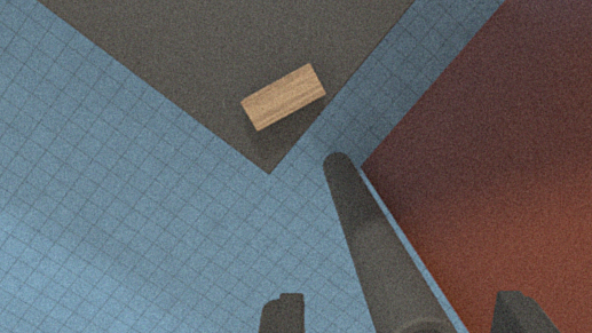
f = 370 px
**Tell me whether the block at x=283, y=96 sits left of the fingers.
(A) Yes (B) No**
A

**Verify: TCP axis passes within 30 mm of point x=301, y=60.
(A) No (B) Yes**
A

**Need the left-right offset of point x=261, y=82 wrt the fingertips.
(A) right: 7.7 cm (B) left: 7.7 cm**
B

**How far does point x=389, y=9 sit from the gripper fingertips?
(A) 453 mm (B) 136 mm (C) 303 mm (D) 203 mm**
C

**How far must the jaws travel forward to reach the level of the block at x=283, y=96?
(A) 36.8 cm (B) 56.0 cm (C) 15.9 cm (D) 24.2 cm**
D

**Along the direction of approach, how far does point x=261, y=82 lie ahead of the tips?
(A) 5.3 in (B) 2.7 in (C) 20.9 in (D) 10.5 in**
D

